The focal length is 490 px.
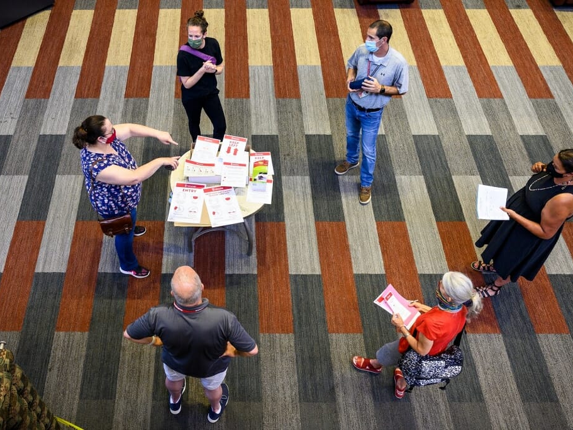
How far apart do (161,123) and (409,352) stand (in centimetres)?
345

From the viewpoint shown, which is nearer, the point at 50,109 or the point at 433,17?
the point at 50,109

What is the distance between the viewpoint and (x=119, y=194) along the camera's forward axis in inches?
133

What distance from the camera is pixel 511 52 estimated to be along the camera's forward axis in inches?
236

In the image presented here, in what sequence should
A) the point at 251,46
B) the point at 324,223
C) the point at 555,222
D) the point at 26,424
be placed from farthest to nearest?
the point at 251,46 → the point at 324,223 → the point at 555,222 → the point at 26,424

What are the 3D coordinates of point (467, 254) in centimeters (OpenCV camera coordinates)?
(162, 35, 434)

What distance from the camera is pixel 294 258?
4226 mm

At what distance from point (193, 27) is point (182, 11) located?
9.26 feet

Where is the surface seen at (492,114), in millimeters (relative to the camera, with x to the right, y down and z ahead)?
(2281, -1106, 5361)

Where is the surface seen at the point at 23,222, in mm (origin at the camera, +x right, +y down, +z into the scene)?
(-2328, 67, 4311)

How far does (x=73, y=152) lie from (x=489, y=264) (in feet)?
13.3

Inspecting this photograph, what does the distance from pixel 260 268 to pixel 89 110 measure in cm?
262

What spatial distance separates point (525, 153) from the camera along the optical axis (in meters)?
5.05

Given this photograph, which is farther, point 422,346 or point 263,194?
point 263,194

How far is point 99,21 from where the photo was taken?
6.06 meters

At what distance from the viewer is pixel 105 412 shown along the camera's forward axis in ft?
11.2

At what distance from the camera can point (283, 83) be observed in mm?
5524

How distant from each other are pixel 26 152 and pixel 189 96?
6.09ft

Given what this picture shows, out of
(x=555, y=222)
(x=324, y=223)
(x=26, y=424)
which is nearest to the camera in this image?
(x=26, y=424)

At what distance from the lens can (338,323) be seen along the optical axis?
3.89 metres

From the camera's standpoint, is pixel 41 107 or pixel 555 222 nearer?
pixel 555 222

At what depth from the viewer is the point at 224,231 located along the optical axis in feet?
14.3

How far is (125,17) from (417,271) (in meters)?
4.76
